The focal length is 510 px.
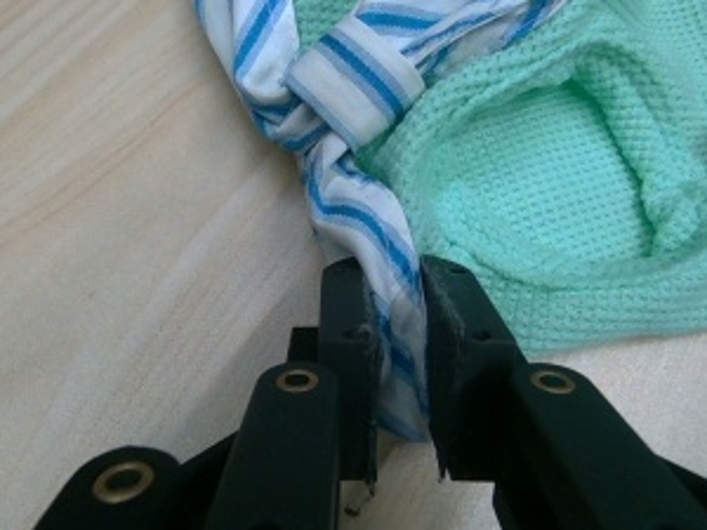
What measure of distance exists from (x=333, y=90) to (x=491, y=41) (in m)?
0.041

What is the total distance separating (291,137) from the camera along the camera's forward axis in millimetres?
123

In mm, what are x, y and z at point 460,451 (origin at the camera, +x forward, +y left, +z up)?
(75, -16, -28)

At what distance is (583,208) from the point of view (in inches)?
5.10

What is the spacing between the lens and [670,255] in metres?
0.125

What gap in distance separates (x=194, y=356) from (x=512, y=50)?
0.335 feet

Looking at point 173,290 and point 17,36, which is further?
point 17,36

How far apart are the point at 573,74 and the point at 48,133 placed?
136 millimetres

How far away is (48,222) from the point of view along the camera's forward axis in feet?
0.391

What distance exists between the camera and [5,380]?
4.19 inches

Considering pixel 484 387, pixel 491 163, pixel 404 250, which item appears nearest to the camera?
pixel 484 387

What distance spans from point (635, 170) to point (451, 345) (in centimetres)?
9.0

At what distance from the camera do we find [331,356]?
0.243 ft

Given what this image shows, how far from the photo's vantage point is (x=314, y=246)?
0.380ft

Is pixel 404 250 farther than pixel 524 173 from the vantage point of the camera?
No

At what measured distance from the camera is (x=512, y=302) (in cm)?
10.1

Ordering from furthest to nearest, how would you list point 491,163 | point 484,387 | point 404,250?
point 491,163
point 404,250
point 484,387

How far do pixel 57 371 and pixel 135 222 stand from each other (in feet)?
0.121

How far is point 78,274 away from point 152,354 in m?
0.026

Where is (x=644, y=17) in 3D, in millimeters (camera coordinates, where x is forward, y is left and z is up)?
(150, -85, 73)

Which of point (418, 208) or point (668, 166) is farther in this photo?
point (668, 166)

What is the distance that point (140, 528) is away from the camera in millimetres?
51

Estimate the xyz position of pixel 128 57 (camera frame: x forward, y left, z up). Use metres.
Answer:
(0.137, 0.061, 0.056)
